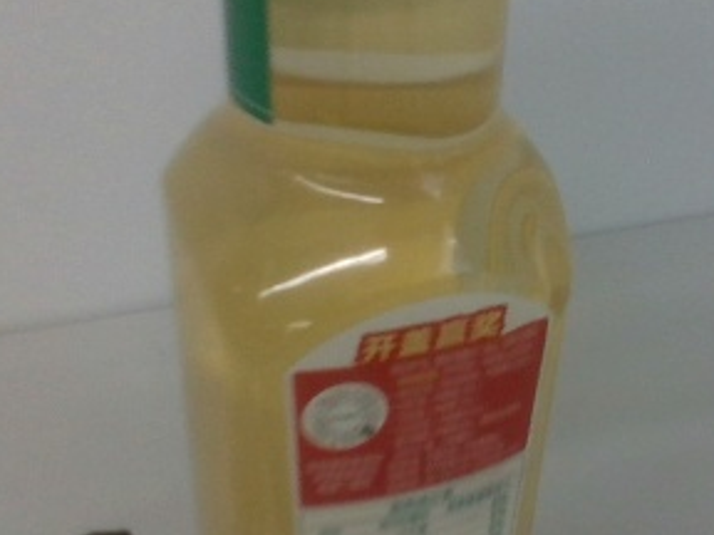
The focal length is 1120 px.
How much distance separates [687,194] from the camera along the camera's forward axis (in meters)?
0.418

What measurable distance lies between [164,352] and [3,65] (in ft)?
0.333

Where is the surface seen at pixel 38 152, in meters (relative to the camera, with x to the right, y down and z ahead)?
(-0.092, -0.033, 0.340)

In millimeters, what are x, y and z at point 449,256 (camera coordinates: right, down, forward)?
(14, -2, 172)

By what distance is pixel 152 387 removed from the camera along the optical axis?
355mm

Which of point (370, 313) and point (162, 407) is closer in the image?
point (370, 313)

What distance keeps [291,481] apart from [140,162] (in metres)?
0.192

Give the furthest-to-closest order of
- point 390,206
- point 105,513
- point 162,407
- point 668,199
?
point 668,199
point 162,407
point 105,513
point 390,206

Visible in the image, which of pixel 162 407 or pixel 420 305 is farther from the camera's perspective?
pixel 162 407

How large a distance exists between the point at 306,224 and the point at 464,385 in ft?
0.121

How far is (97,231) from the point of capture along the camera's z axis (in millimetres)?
360

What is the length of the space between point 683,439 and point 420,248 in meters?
0.197

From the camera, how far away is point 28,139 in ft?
1.104

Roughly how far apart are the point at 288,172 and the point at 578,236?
25.9 centimetres

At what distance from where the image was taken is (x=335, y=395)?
0.172 meters

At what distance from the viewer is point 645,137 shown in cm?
39.7

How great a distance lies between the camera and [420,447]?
0.594 ft

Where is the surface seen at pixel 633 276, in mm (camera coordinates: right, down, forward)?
(103, 3, 411)

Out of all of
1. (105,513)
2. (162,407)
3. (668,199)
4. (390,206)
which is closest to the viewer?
(390,206)

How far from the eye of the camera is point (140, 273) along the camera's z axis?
0.373 m

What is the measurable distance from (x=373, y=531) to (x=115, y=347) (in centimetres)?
19.9

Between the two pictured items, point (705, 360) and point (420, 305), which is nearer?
point (420, 305)

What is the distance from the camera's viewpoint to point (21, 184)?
34.4 centimetres
